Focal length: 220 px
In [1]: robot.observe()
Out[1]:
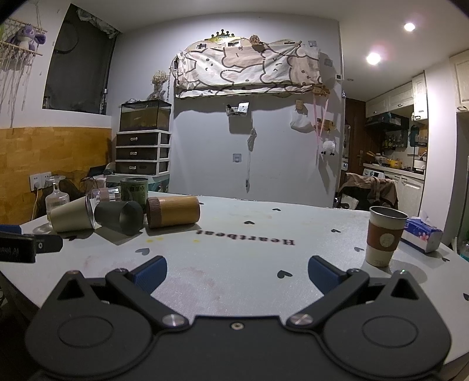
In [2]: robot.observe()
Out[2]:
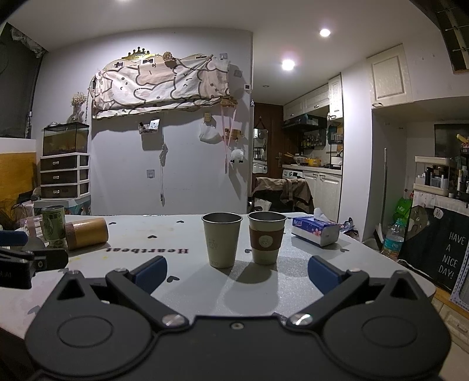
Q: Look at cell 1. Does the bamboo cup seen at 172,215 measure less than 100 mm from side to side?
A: Yes.
